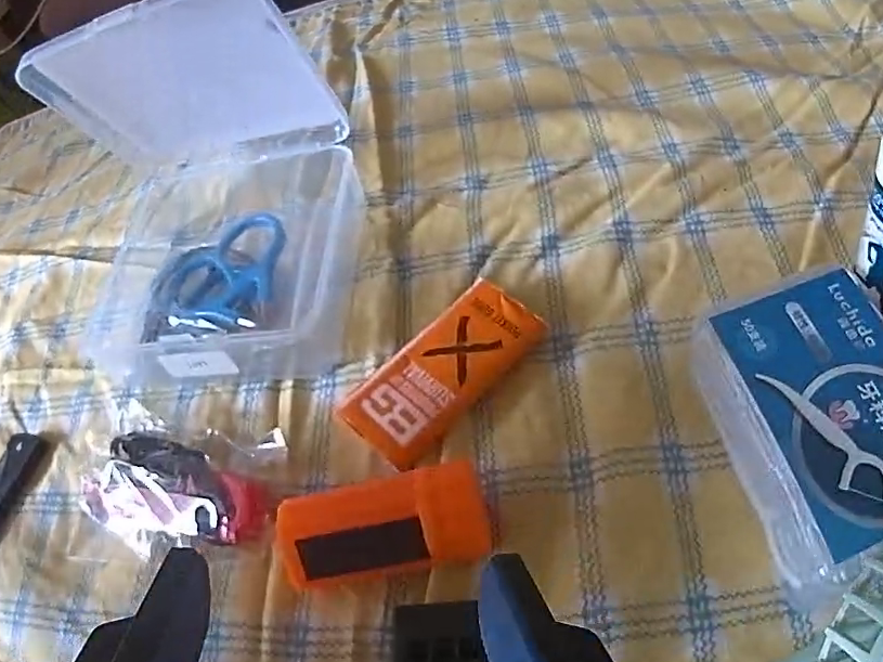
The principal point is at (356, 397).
Question: xyz of the orange packet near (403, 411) relative to the camera, in millimeters, axes x right, y down, z forward.
Answer: (19, 6, 209)

